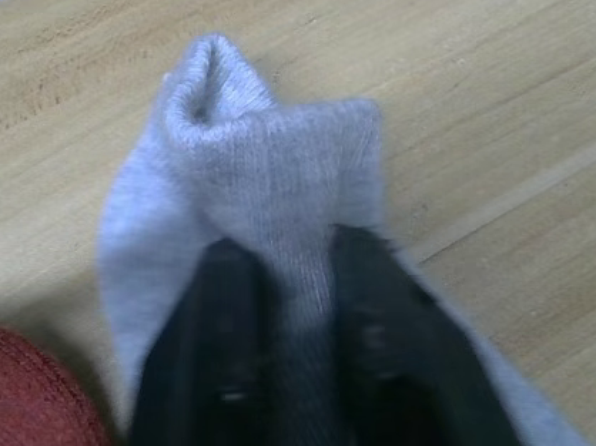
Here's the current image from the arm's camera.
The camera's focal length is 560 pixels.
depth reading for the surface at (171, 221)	9.9 cm
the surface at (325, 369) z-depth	8.9 cm
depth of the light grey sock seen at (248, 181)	9.2 cm
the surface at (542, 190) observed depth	12.4 cm
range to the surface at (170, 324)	8.1 cm
